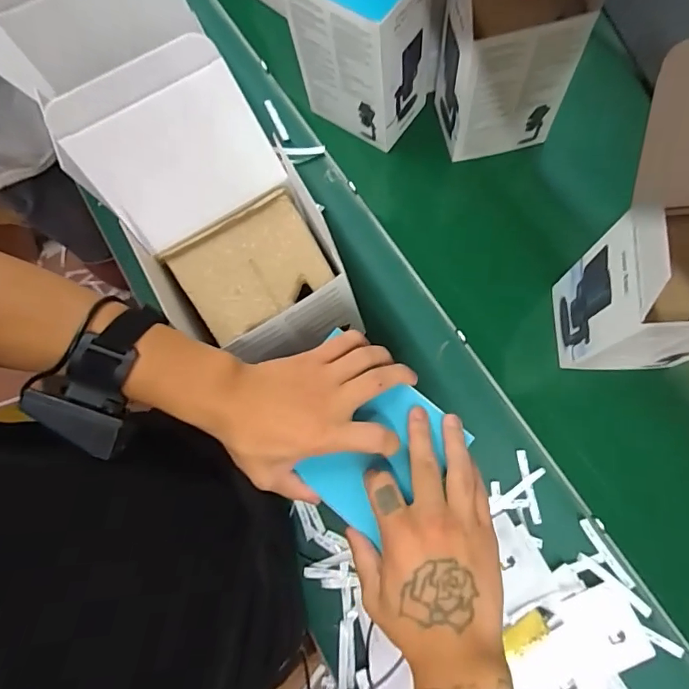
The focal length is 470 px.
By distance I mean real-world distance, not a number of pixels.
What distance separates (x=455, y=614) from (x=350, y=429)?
13.3cm

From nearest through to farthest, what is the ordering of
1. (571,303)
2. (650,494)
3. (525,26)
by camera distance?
(525,26) → (571,303) → (650,494)

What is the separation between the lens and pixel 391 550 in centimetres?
31.5

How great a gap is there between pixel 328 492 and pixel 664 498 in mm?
555

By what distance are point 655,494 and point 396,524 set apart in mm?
547

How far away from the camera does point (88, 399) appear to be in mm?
345

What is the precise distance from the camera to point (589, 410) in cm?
73.9

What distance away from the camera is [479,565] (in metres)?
0.313

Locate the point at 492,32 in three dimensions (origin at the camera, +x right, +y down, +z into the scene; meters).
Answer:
(0.161, -0.339, 0.474)

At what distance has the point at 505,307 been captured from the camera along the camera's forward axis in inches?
28.74

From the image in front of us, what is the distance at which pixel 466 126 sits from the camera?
62.7cm

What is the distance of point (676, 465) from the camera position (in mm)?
660

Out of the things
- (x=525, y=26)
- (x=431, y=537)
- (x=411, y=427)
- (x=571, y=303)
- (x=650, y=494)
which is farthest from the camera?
(x=650, y=494)

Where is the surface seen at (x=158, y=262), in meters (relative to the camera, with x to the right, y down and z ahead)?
(-0.171, -0.078, 0.455)

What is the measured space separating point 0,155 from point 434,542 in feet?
2.729

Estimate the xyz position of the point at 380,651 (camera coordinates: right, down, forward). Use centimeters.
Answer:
(4.3, 33.1, 53.9)

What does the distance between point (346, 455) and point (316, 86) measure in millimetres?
565

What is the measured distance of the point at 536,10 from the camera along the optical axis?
474mm

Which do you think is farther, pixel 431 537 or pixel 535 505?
pixel 535 505

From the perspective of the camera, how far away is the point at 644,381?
71.0 cm

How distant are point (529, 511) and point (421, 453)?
300 millimetres

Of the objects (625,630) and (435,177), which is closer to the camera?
(625,630)
